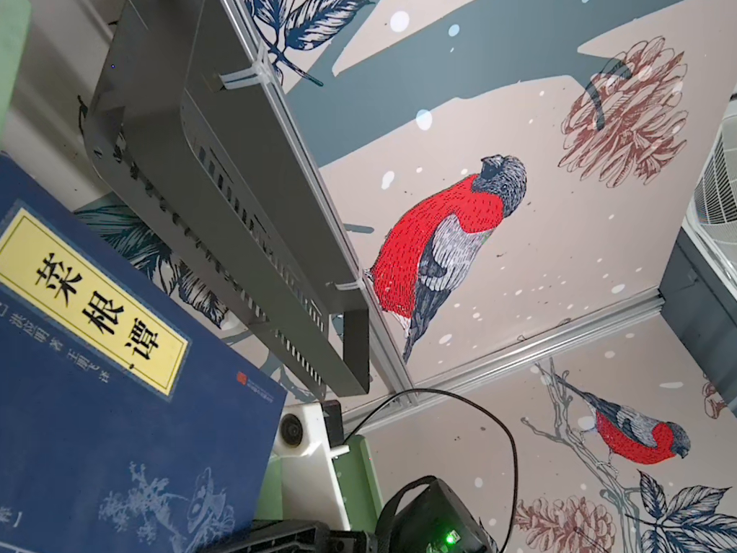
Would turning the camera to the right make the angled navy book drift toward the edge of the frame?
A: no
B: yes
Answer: B
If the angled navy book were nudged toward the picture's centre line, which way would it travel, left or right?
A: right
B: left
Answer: A
